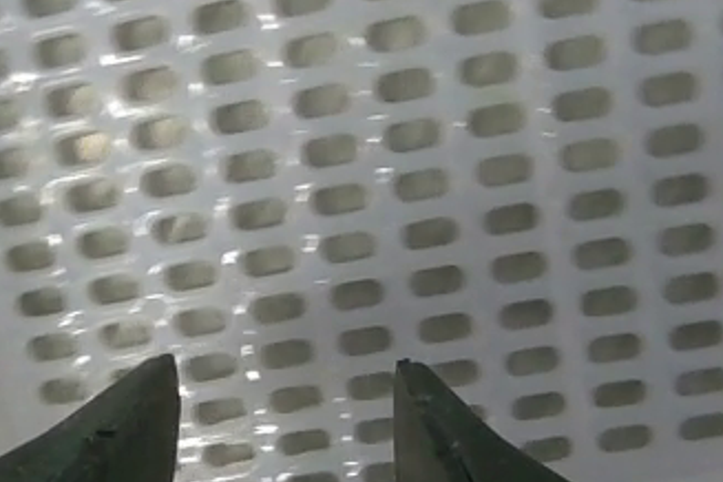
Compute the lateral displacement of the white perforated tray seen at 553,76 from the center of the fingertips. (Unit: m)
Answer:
right: 0.051
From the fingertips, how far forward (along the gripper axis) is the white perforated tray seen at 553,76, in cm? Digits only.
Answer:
5.6
